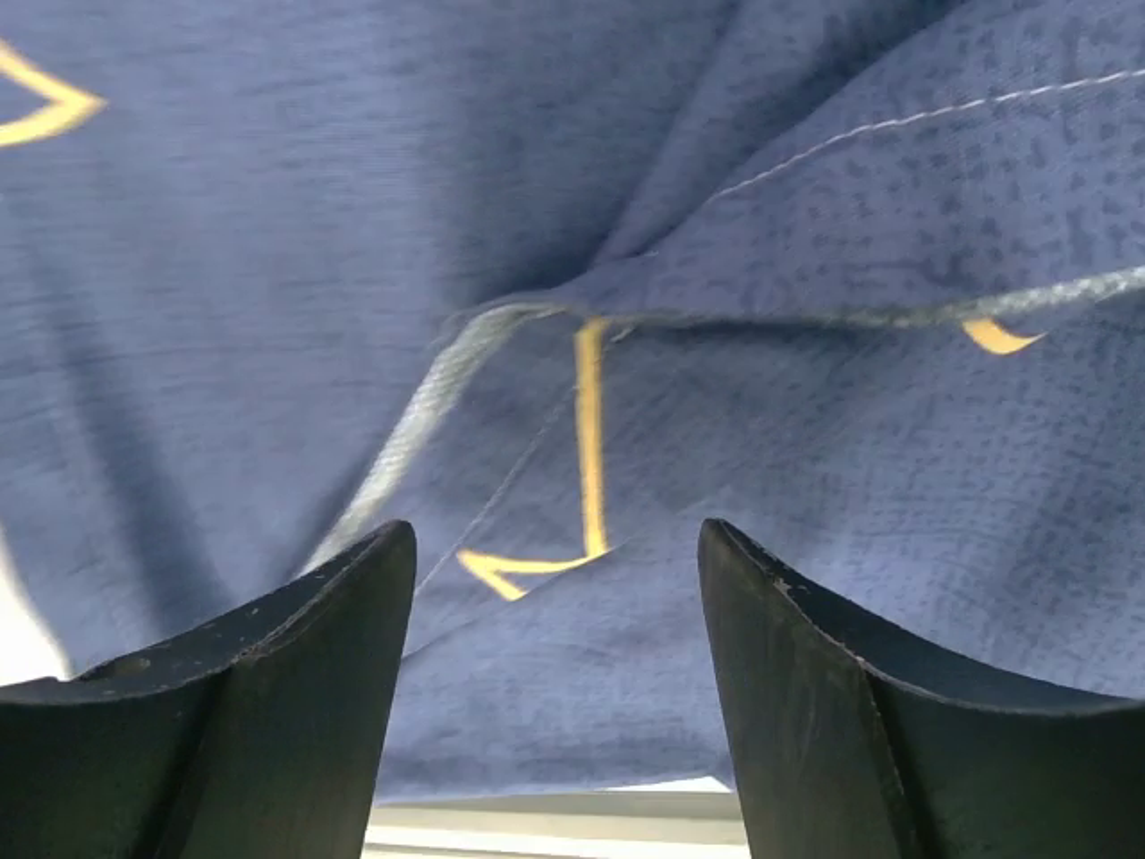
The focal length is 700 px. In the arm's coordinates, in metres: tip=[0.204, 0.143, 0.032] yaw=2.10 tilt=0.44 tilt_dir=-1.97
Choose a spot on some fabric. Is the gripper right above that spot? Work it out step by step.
Fabric: at (550, 285)
Where the gripper would land: (564, 510)
Offset right in the image ≈ -0.003 m
Offset up in the image ≈ 0.050 m
Image right, in the arm's axes = (cos(yaw), sin(yaw)) = (cos(2.10), sin(2.10)) = (-0.505, 0.863)
Image up, in the arm's axes = (-sin(yaw), cos(yaw)) = (-0.863, -0.505)
Move = offset right × image right + offset up × image up = -0.003 × (-0.505, 0.863) + 0.050 × (-0.863, -0.505) = (-0.042, -0.028) m
New position = tip + move = (0.204, 0.143) + (-0.042, -0.028) = (0.162, 0.115) m
Distance to move = √((-0.042)² + (-0.028)²) = 0.050 m
Lined up (within 0.02 m)? 0.050 ≥ 0.02, so no
